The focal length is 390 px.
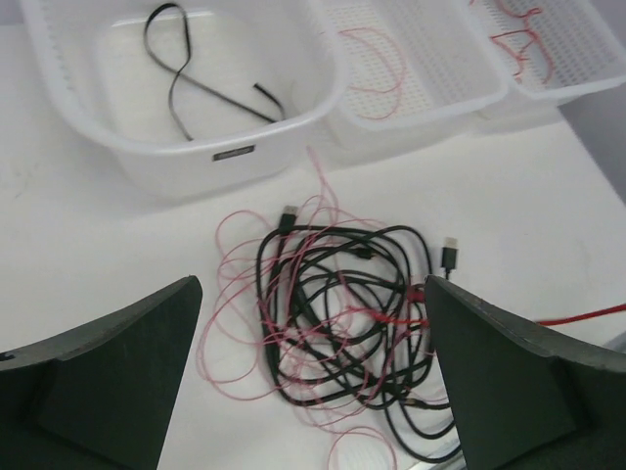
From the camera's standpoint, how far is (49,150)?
456 mm

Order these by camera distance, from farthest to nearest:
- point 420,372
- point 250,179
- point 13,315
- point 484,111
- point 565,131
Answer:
point 565,131 > point 484,111 > point 250,179 > point 420,372 > point 13,315

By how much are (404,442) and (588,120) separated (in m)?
0.656

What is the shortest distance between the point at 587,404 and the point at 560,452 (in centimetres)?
1.6

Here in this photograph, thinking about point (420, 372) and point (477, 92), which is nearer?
point (420, 372)

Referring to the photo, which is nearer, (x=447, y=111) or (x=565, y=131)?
(x=447, y=111)

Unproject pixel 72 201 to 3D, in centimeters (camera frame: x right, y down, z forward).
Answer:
(-28.1, -4.6, 44.1)

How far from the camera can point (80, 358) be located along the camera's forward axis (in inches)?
2.96

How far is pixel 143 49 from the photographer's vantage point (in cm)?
53.0

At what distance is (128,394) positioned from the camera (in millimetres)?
94

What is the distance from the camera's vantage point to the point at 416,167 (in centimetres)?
57.0

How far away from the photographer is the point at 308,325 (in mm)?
451

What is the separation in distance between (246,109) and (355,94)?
0.566ft

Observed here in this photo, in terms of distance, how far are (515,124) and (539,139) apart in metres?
0.048

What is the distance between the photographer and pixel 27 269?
0.405 m

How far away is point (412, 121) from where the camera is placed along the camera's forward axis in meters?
0.467

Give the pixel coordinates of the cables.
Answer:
(342, 323)

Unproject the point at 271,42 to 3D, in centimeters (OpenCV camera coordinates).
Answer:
(-6.1, -27.6, 53.1)
